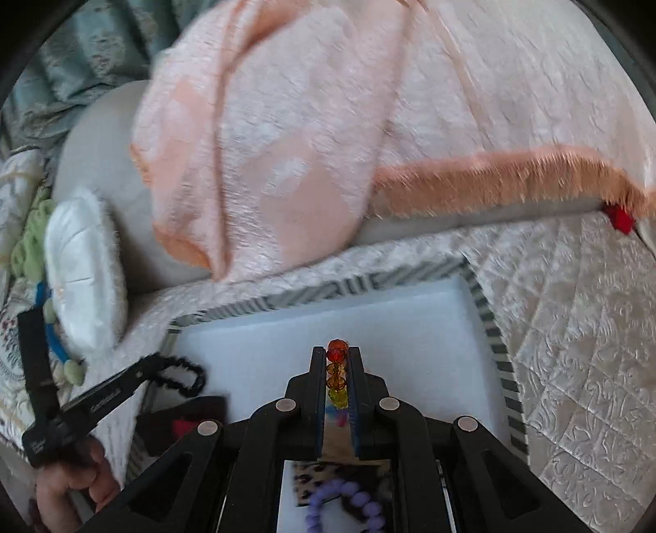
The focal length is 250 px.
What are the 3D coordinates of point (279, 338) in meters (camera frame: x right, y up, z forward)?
(-0.049, -0.045, 0.237)

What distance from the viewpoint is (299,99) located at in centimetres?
18.4

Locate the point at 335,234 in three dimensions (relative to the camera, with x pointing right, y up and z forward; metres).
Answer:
(0.006, 0.060, 0.261)

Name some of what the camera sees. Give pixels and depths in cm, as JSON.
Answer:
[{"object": "pink blanket", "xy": [286, 143], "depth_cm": 21.2}]

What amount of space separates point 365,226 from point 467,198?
0.111 metres

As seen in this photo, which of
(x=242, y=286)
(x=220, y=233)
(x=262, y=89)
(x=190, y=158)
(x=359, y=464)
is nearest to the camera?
(x=359, y=464)

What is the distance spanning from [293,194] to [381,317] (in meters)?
0.149

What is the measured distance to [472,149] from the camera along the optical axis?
0.566 ft

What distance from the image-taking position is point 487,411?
131 millimetres

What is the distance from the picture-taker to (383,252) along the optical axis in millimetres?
268

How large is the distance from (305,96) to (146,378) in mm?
307

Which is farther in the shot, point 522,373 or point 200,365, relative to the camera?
point 200,365

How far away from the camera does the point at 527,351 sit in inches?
5.63

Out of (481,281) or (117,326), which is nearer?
(481,281)

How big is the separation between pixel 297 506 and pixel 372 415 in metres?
0.129

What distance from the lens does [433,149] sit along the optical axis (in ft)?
0.600

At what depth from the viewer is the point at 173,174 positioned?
0.247 metres

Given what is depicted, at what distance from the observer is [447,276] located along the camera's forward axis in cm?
19.3
